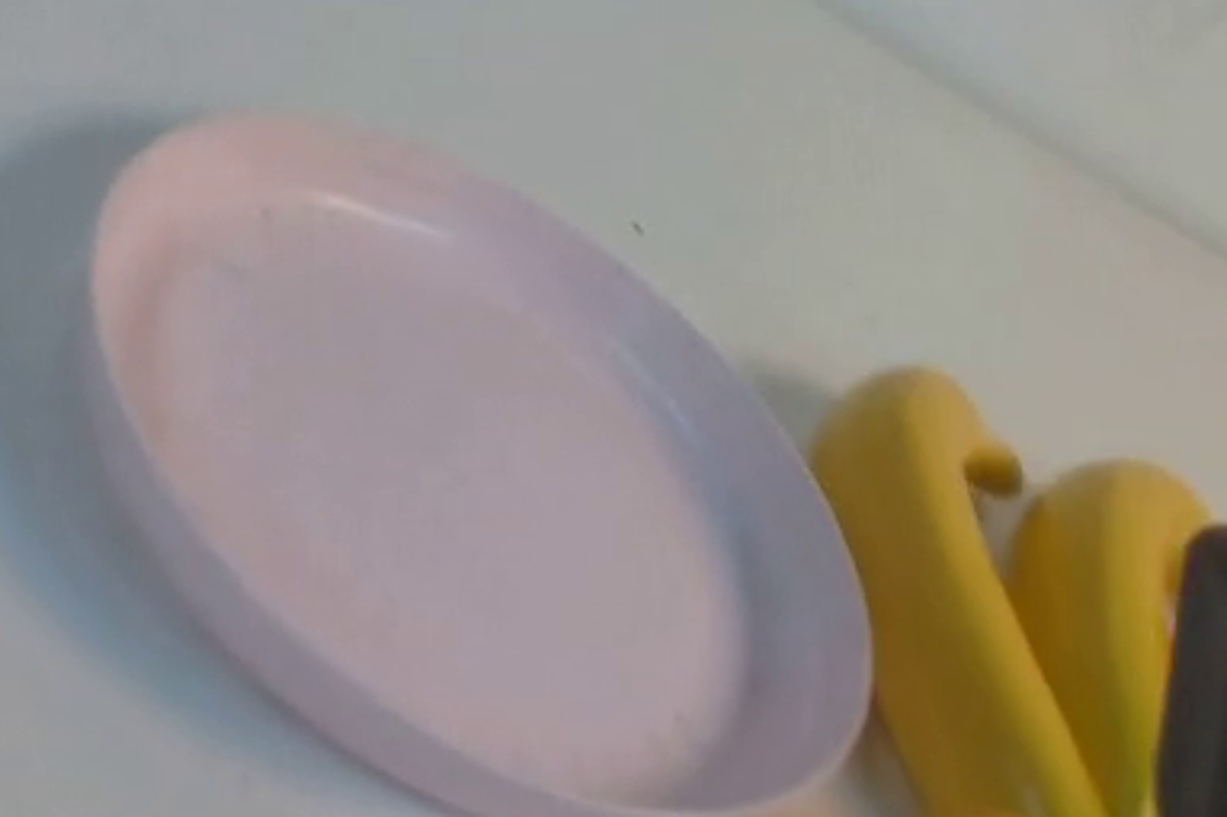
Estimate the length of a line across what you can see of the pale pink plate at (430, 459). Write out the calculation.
Actual span ≈ 17.5 cm
Edges: (134, 163), (771, 800)
Span in the image = √((771 − 134)² + (800 − 163)²) = 901 px
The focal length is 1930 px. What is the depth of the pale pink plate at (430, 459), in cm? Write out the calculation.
Depth = focal length × actual span ÷ span in the image = 1930 × 17.5 ÷ 901 = 37.5 cm
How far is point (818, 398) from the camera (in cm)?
52.5
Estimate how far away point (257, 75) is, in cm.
47.1
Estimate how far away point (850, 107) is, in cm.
72.2
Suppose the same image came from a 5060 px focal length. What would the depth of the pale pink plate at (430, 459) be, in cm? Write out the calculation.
Depth = focal length × actual span ÷ span in the image = 5060 × 17.5 ÷ 901 = 98.3 cm
